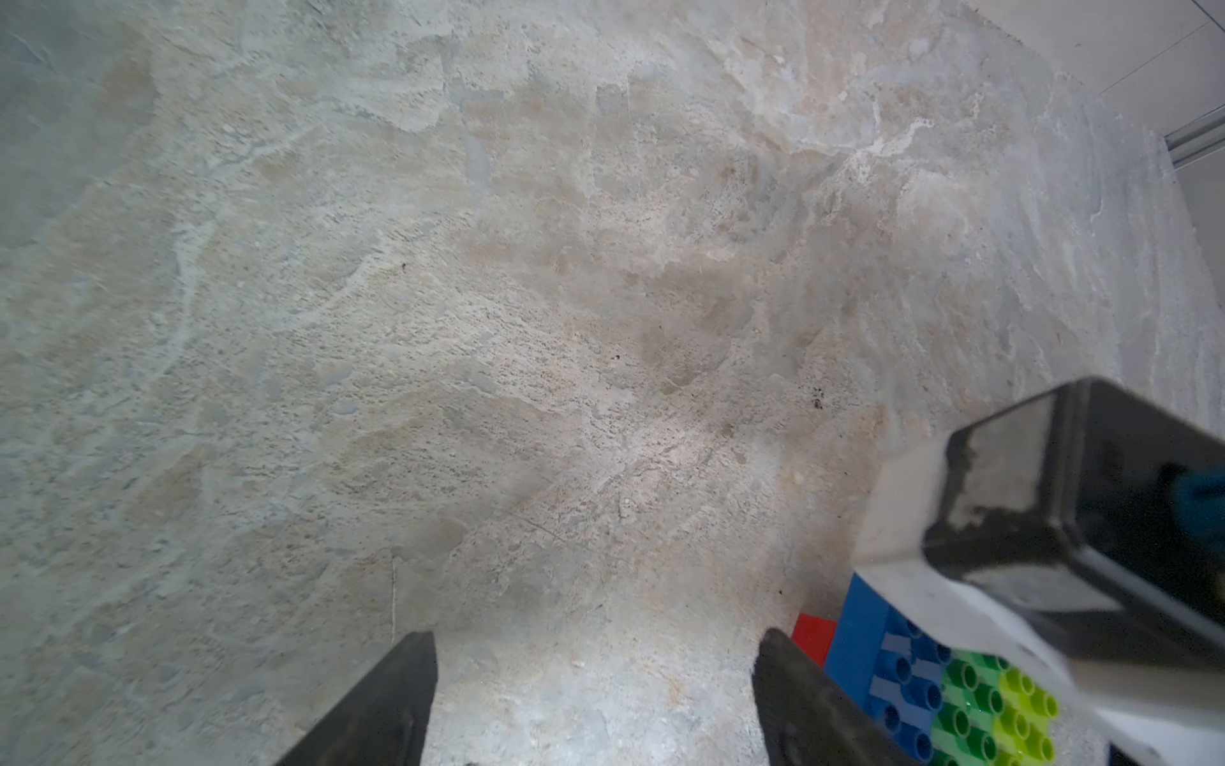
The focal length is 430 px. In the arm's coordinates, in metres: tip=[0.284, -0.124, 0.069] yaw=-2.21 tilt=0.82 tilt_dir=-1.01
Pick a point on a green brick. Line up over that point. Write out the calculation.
Green brick: pixel (961, 703)
Spot straight below the gripper: (535, 606)
Error right in the image ≈ 0.125 m
Error up in the image ≈ -0.026 m
Image right, in the arm's axes = (cos(yaw), sin(yaw)) = (cos(-2.21), sin(-2.21)) = (-0.597, -0.803)
Image up, in the arm's axes = (-sin(yaw), cos(yaw)) = (0.803, -0.597)
Move = error right × image right + error up × image up = 0.125 × (-0.597, -0.803) + (-0.026) × (0.803, -0.597) = (-0.096, -0.085) m
Target = tip + move = (0.284, -0.124) + (-0.096, -0.085) = (0.188, -0.209) m
Distance to move = √((-0.096)² + (-0.085)²) = 0.128 m
Lined up already (within 0.02 m)? 0.128 ≥ 0.02, so no
